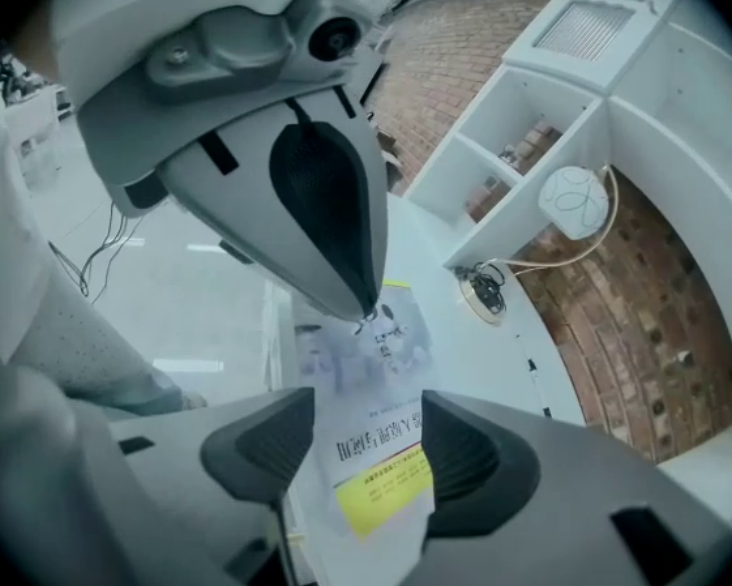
[request] how far away is the book at (373, 471) from the spot at (493, 131)
Measure in cm. Digits only. Answer "none" if you can't see it.
[reply] 76.8
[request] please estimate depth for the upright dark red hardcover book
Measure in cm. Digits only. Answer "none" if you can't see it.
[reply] none
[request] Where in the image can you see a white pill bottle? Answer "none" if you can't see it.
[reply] none
[request] Distance of the spot at (450, 219) from camera < 170 cm?
[reply] Yes
